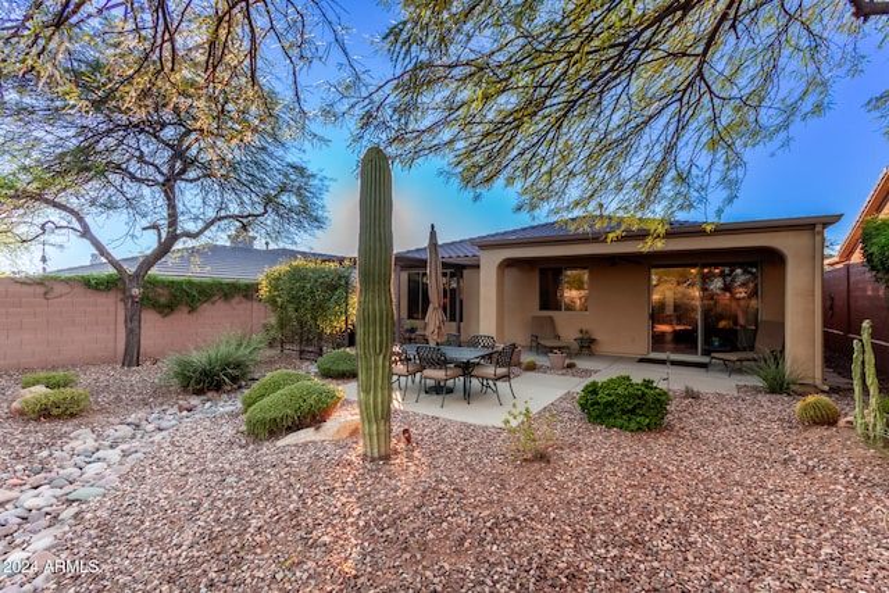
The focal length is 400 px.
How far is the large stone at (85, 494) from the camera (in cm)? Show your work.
Edges: (67, 495), (104, 491)
Actual size ~ 33.9 cm
Apparent size = sqrt((104 - 67)**2 + (495 - 491)**2) = 37 px
Depth = focal length * actual size / apparent size = 400 * 33.9 / 37 = 366.5 cm
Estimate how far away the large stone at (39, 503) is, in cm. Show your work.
Edges: (21, 506), (56, 499)
Actual size ~ 31.6 cm
Apparent size = sqrt((56 - 21)**2 + (506 - 499)**2) = 36 px
Depth = focal length * actual size / apparent size = 400 * 31.6 / 36 = 351.1 cm
